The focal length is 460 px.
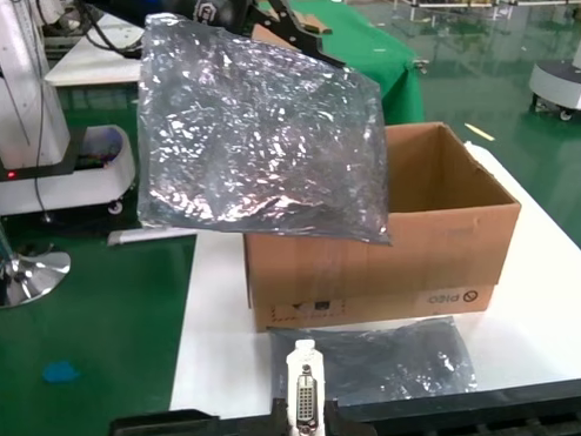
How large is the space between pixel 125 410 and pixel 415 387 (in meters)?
1.048

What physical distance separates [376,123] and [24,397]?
1.359 meters

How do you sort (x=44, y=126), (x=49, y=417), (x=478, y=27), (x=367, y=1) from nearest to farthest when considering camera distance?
(x=49, y=417) → (x=44, y=126) → (x=478, y=27) → (x=367, y=1)

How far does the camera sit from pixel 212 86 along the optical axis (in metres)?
0.354

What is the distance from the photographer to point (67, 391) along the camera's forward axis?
4.299 feet

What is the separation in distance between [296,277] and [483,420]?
0.256m

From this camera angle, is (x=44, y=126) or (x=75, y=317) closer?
(x=75, y=317)

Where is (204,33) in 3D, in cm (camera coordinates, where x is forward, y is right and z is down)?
(36.5, -6.7, -14.3)

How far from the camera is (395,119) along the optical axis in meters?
1.624

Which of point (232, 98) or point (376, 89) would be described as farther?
point (376, 89)

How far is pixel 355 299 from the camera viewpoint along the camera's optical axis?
0.569m

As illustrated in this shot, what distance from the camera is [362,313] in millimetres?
585

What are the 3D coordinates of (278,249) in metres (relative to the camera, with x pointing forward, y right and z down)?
(0.511, -0.014, 0.036)

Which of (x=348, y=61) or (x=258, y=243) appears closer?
(x=258, y=243)

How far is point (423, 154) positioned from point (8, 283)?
1597mm

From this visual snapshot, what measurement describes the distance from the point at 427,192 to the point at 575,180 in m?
2.037

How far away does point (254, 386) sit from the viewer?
516 mm

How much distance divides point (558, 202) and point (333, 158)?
2.192 meters

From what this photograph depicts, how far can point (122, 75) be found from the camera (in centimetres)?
147.6

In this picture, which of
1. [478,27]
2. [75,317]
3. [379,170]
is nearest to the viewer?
[379,170]

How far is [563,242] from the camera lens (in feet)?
2.409

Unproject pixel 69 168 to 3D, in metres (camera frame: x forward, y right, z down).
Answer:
(1.922, -0.926, -0.207)

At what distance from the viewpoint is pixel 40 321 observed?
5.061 feet
